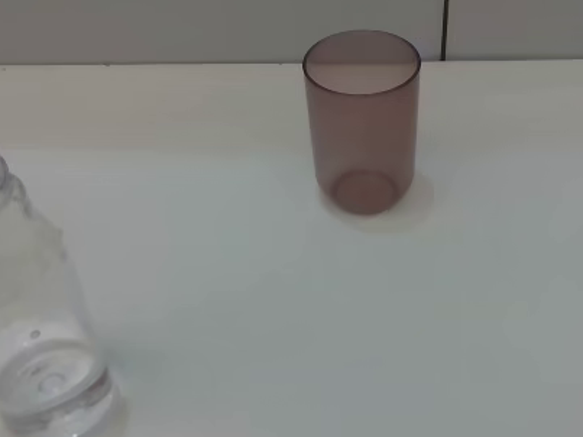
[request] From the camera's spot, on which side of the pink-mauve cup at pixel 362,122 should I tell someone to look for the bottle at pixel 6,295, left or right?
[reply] left
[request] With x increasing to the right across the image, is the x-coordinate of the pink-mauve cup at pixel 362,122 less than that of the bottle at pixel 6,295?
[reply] no
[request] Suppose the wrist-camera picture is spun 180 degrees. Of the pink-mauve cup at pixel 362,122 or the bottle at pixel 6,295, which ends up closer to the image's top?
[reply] the bottle
